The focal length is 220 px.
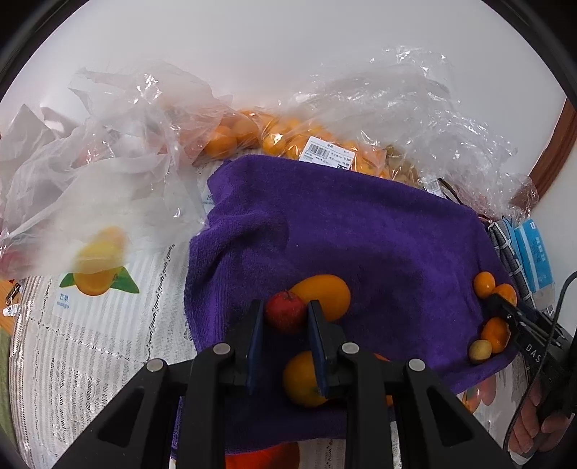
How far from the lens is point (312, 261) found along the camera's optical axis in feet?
0.570

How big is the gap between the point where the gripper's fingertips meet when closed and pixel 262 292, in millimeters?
17

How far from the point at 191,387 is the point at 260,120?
28.5 cm

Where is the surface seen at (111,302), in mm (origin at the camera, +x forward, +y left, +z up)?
(127, 132, -39)

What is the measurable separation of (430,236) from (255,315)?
0.234 meters

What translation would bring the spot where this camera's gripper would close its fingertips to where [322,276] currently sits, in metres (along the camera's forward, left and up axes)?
(0.009, -0.024, 0.018)

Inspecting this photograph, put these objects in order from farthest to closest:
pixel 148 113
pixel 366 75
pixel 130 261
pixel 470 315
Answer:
pixel 366 75 → pixel 470 315 → pixel 130 261 → pixel 148 113

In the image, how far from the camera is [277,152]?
0.239 meters

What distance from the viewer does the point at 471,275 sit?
0.203 meters

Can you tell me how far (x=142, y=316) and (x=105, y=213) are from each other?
11.8 cm

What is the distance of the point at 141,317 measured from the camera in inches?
5.06

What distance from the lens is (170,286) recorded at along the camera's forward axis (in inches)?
5.76

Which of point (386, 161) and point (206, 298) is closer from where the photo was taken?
point (206, 298)

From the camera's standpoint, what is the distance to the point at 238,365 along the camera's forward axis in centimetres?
7.2

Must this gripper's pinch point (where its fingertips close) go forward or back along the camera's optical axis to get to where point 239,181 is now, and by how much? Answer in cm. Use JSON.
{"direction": "forward", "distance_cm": 3.5}

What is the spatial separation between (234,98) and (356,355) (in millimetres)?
335

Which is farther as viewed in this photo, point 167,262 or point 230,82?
point 230,82

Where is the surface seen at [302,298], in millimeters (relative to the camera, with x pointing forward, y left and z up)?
(130, -10, -28)

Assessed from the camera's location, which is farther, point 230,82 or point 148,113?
point 230,82

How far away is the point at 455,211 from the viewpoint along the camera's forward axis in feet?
0.761

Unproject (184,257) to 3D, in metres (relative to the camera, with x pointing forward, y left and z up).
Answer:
(0.161, 0.079, -0.005)

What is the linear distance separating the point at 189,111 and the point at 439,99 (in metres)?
0.361

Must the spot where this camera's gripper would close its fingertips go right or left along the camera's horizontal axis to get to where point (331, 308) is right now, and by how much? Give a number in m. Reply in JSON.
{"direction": "right", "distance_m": 0.029}

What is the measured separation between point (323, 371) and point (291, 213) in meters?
0.147

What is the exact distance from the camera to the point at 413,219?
0.757ft

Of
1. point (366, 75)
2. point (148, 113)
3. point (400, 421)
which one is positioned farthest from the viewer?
point (366, 75)

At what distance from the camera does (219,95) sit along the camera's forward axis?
0.254 metres
